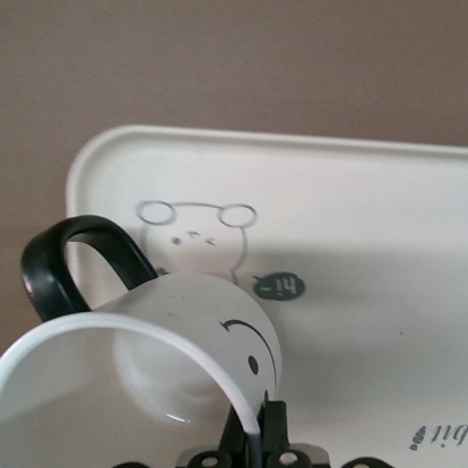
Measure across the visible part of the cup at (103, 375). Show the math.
Real size: about 8.1 cm
Opposite edges: (1, 359), (262, 401)
Size in the image = sqrt((262 - 1)^2 + (401 - 359)^2) = 264 px
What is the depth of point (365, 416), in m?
0.26
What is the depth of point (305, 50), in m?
0.22
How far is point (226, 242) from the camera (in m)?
0.23
